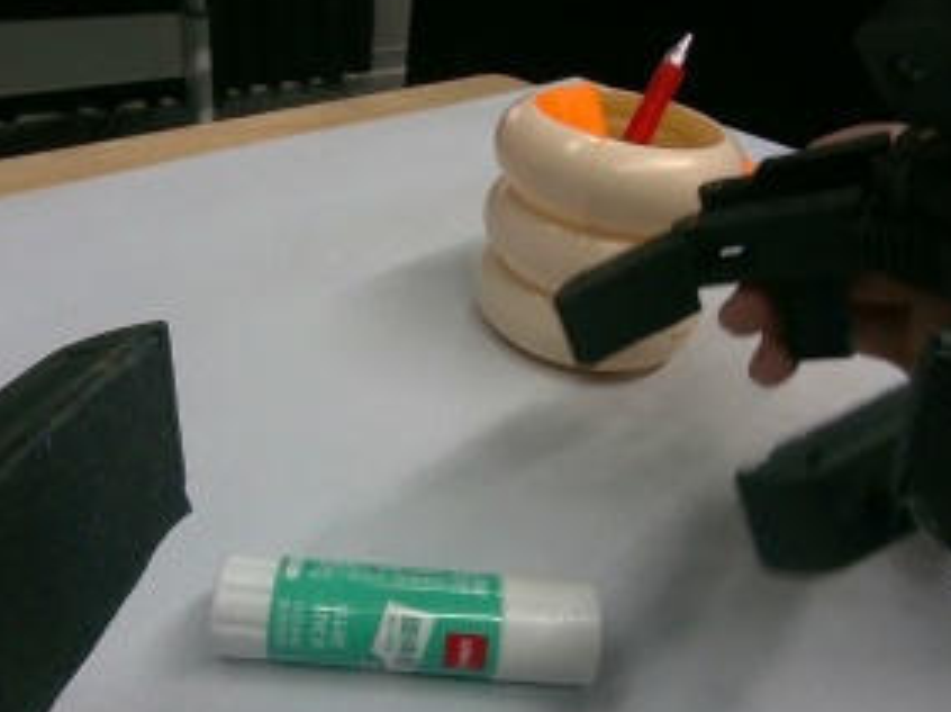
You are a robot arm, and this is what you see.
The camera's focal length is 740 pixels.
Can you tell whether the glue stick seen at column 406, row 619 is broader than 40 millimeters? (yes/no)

no

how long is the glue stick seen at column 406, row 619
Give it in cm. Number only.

9.7

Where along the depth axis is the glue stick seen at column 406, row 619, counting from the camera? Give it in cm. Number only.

17.8

